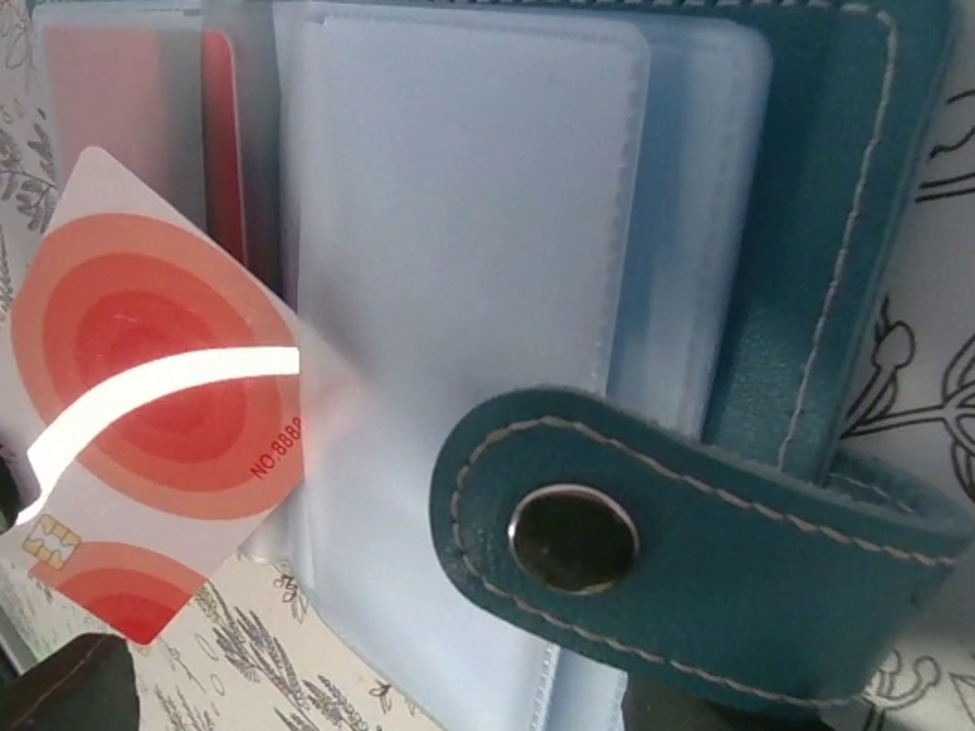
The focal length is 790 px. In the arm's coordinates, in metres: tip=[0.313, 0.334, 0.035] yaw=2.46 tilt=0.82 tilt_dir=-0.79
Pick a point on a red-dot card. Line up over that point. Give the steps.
Red-dot card: at (129, 403)
Where the gripper would land: (464, 626)
Error right in the picture ≈ -0.060 m
Error up in the picture ≈ 0.020 m
Picture right, in the arm's axes = (cos(yaw), sin(yaw)) = (cos(2.46), sin(2.46)) = (-0.777, 0.630)
Picture up, in the arm's axes = (-sin(yaw), cos(yaw)) = (-0.630, -0.777)
Move = error right × picture right + error up × picture up = -0.060 × (-0.777, 0.630) + 0.020 × (-0.630, -0.777) = (0.034, -0.053) m
Target = tip + move = (0.313, 0.334) + (0.034, -0.053) = (0.347, 0.281) m
Distance to move = √(0.034² + (-0.053)²) = 0.063 m
Lined up already (within 0.02 m)? 0.063 ≥ 0.02, so no
